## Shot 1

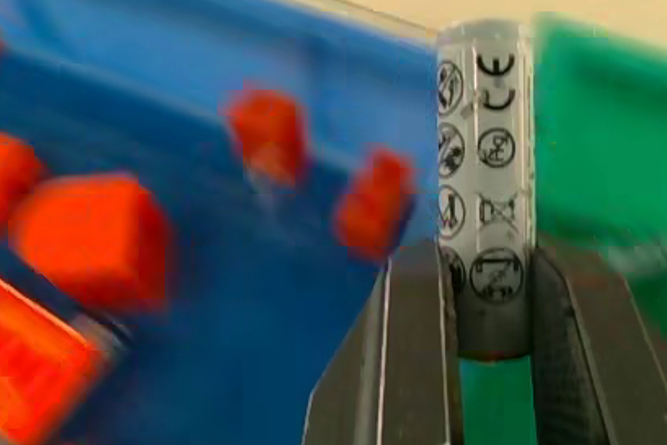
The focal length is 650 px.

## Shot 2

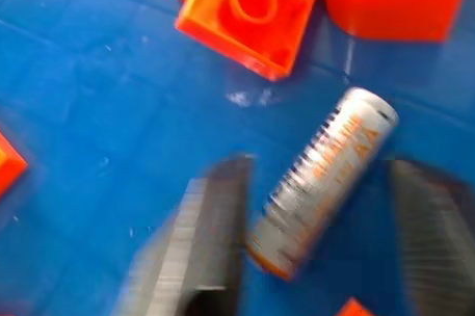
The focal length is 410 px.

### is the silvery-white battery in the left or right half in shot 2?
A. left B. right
B

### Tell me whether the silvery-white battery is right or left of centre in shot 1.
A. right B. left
A

